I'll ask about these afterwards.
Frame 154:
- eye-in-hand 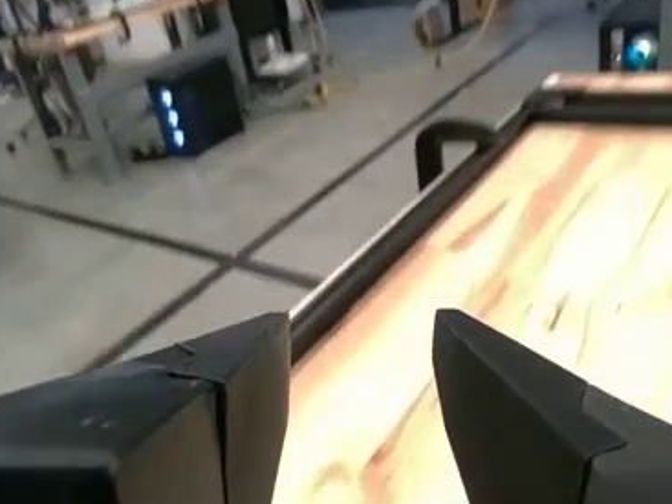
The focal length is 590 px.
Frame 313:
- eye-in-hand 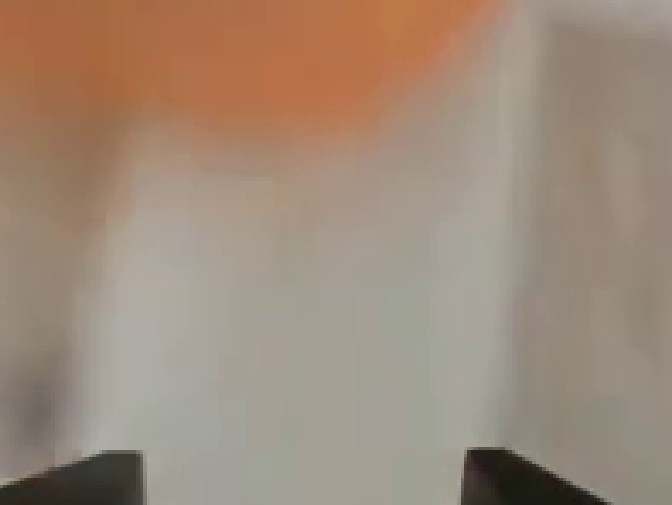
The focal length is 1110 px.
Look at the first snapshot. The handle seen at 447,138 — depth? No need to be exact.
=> about 0.7 metres
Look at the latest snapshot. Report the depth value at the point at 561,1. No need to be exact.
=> about 0.3 metres
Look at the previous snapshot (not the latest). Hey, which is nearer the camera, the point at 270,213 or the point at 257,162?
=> the point at 270,213
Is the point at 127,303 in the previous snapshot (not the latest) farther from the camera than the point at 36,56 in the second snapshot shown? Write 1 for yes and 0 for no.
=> 1
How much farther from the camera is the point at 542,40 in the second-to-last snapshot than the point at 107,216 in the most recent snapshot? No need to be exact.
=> 3.9 metres
